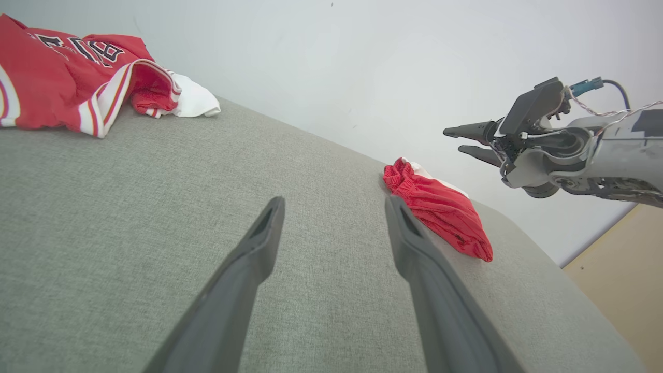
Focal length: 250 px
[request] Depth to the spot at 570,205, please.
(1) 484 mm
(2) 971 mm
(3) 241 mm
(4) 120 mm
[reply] (2) 971 mm
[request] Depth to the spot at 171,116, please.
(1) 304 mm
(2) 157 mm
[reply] (1) 304 mm
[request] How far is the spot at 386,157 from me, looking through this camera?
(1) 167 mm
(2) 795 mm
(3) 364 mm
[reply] (2) 795 mm
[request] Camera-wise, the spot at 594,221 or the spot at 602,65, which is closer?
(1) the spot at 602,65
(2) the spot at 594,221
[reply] (1) the spot at 602,65
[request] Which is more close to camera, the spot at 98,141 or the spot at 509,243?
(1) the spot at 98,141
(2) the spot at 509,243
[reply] (1) the spot at 98,141
